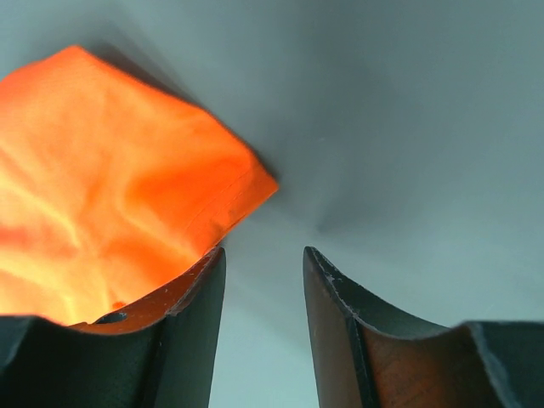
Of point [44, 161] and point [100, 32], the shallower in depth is point [100, 32].
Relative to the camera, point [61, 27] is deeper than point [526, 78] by 5 cm.
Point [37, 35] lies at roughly 16 cm from the camera.
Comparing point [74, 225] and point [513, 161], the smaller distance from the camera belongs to point [513, 161].
